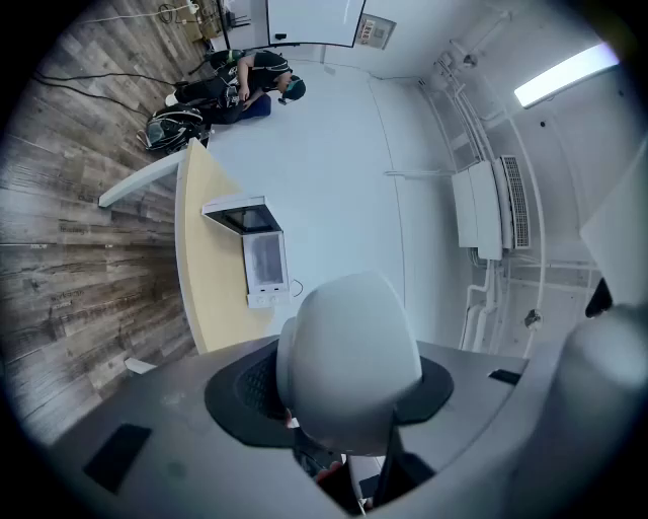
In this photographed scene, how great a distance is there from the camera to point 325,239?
1359mm

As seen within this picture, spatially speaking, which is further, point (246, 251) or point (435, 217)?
point (435, 217)

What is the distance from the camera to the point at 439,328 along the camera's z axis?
5.256 feet

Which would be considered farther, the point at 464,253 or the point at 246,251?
the point at 464,253

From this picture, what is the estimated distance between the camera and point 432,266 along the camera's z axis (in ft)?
4.989

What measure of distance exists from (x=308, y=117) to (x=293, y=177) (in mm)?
756

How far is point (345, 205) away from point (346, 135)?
78.0 centimetres

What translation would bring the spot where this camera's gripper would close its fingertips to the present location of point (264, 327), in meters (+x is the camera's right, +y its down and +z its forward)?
(-0.445, 0.445, 0.892)

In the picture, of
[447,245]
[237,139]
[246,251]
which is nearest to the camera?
[246,251]

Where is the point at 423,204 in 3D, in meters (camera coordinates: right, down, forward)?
(1.079, -0.599, 1.464)

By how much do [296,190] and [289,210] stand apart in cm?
20.0

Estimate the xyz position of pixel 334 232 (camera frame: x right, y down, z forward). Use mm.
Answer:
(81, -236, 1366)

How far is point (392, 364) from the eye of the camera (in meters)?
0.061

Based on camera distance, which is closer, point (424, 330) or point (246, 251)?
point (246, 251)

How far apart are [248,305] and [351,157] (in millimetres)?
1542

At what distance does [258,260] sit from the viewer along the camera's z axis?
0.844 metres

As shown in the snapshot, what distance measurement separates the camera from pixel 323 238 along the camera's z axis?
4.452 ft

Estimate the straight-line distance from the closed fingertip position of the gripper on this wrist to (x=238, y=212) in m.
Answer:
0.536

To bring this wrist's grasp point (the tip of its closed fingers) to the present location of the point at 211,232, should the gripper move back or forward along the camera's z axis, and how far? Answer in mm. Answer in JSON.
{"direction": "forward", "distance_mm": 373}

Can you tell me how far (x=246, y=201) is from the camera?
0.449 m

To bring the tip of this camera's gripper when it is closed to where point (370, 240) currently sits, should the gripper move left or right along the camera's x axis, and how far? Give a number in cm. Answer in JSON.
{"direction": "right", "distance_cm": 41.3}

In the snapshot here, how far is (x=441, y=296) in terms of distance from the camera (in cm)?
156.7

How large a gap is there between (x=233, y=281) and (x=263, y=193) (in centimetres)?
94.6

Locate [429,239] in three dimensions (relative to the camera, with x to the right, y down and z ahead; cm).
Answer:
(115.2, -21.0, 149.6)

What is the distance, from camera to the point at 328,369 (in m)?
0.063

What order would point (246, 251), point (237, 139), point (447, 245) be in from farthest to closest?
1. point (447, 245)
2. point (237, 139)
3. point (246, 251)

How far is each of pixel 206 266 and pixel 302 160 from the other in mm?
1287
